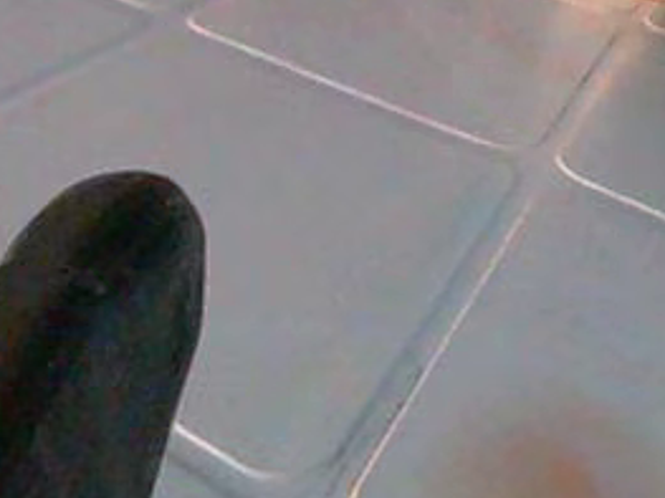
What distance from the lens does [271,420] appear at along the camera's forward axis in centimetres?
14.9

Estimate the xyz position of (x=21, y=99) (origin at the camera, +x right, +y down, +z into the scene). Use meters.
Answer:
(-0.064, -0.031, 0.219)

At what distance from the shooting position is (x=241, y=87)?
23.4cm

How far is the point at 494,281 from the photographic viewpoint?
0.18 metres

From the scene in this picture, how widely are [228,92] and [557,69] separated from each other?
8.9cm

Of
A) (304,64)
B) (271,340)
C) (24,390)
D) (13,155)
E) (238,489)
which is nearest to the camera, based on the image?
(24,390)

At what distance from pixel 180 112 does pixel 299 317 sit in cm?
7.2

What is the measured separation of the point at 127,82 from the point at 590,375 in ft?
0.41

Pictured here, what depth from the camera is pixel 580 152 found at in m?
0.23

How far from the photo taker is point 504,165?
21.7 centimetres

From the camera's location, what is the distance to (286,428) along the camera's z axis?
0.485ft

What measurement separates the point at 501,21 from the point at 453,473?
17.7cm

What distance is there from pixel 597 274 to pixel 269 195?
64mm

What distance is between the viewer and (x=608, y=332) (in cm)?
17.2

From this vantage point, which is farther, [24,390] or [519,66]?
[519,66]

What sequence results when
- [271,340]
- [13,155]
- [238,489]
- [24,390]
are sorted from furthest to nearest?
[13,155] → [271,340] → [238,489] → [24,390]

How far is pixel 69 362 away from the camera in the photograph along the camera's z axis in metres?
0.07

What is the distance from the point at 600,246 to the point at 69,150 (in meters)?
0.10

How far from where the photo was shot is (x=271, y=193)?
198 millimetres

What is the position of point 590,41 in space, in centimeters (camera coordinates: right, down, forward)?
(7.3, -5.9, 28.2)

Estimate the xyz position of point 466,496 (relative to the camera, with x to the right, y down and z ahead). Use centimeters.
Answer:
(1.8, 3.4, 14.0)

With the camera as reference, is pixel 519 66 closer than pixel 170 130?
No

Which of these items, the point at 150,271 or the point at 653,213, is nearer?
the point at 150,271
